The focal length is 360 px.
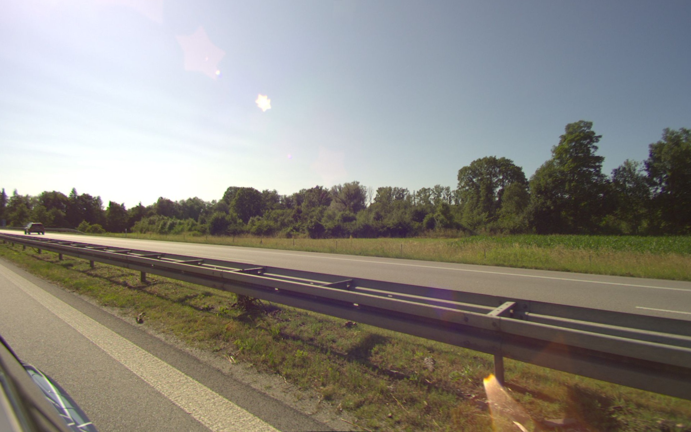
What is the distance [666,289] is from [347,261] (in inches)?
401

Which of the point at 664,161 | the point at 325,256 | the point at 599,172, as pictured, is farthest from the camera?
the point at 599,172

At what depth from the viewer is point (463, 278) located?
1043 cm

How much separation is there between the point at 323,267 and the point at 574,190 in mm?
47824

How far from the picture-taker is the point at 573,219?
170ft

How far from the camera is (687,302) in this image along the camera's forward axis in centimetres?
722

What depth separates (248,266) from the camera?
12.8 metres

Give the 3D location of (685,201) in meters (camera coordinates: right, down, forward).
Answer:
(40.99, -1.59, 42.61)

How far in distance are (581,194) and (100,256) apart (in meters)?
54.4

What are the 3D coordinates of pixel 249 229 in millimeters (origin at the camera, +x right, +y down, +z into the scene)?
(-19211, 3086, 76495)

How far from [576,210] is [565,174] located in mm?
5532

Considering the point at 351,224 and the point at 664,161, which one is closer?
the point at 664,161

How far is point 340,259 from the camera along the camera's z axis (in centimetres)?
1668

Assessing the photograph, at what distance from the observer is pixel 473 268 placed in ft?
43.0

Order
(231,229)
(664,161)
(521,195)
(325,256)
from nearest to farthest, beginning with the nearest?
(325,256) < (664,161) < (521,195) < (231,229)

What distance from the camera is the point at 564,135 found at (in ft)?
174

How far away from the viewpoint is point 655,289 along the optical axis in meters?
8.80

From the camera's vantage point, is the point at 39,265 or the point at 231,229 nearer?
the point at 39,265

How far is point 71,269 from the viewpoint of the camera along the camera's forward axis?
36.3ft

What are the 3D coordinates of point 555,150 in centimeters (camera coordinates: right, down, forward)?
(3190, -932, 5329)

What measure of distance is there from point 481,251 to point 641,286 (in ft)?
39.5

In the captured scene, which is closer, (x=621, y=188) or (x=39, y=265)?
(x=39, y=265)

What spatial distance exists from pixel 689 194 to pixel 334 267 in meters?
50.6
